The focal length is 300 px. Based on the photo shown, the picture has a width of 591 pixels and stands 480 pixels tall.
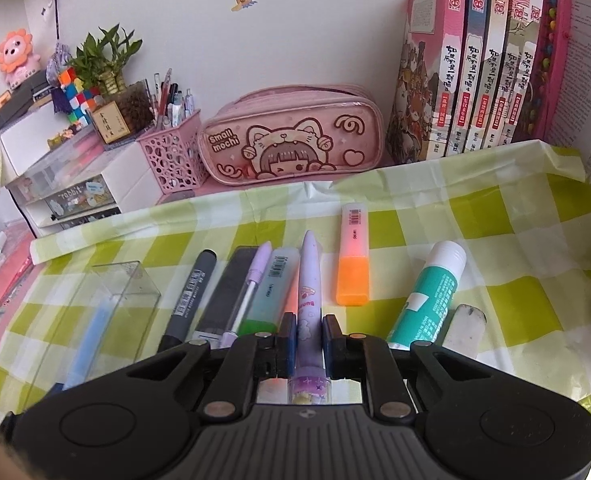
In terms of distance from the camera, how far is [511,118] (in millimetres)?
200

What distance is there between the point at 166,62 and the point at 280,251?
327mm

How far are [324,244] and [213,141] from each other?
18.5 centimetres

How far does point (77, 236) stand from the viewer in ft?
1.044

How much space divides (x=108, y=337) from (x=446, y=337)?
0.900 feet

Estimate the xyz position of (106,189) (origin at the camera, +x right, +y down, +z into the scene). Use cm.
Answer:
(-22.8, -6.2, 30.7)

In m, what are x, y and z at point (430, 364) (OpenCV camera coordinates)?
(0.037, 0.034, 0.071)

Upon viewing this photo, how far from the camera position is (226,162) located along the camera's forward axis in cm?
35.1

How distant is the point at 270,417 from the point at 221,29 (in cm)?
41.7

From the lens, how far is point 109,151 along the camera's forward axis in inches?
14.25

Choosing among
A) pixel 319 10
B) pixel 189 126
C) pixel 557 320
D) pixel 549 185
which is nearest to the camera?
pixel 557 320

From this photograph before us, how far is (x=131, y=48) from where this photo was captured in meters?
0.299

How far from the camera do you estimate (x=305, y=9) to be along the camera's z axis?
290mm

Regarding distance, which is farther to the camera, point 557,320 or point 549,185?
point 549,185

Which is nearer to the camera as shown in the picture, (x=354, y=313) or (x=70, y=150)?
(x=354, y=313)

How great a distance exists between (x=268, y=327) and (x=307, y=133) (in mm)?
217

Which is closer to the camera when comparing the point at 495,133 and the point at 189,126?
the point at 495,133

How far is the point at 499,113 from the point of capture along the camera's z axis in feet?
0.644

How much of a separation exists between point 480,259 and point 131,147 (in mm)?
419

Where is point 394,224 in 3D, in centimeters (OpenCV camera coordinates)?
(9.1, -1.5, 26.5)

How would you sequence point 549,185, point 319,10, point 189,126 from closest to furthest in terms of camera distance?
point 549,185
point 319,10
point 189,126

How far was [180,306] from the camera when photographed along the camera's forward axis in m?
0.219

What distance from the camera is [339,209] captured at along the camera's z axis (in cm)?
29.9
